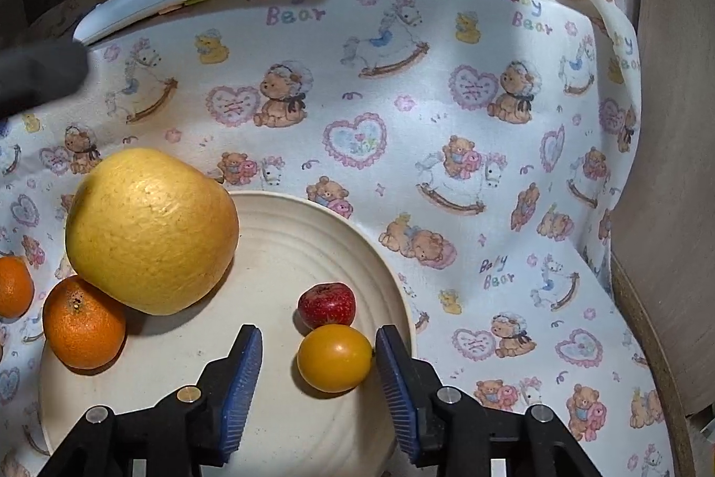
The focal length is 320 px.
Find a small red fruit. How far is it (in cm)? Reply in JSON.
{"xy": [326, 304], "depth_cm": 13.8}
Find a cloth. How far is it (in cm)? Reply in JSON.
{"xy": [477, 157], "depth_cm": 16.1}
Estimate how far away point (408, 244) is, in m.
0.197
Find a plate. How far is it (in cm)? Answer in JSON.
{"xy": [312, 454], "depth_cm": 11.2}
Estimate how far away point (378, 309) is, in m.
0.144
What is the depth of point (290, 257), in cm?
17.9
